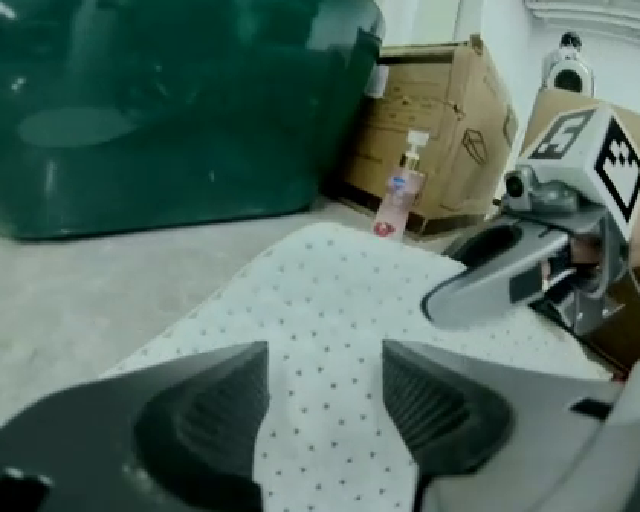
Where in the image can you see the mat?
[330,297]

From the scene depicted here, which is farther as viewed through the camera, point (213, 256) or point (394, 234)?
point (394, 234)

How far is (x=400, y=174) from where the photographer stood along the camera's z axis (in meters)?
0.40

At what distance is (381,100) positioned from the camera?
566mm

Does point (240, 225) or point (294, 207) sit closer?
point (240, 225)

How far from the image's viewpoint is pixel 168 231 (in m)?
0.37

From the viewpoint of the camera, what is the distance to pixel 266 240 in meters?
0.42

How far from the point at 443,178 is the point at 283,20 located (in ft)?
1.58

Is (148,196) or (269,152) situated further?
(269,152)

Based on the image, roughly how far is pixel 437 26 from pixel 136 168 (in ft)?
6.61

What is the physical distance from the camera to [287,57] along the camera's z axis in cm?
30.0

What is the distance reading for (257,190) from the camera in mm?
439

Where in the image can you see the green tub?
(130, 40)

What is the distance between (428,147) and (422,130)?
1.92 inches

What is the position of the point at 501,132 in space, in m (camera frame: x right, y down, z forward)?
(0.606, -0.398, 0.573)

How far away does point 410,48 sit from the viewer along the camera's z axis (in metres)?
0.45

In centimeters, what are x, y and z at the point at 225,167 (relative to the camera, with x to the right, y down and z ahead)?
(-16.5, -15.1, 36.5)

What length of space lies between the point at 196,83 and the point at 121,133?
0.13m

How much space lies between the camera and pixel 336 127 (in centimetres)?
48.9
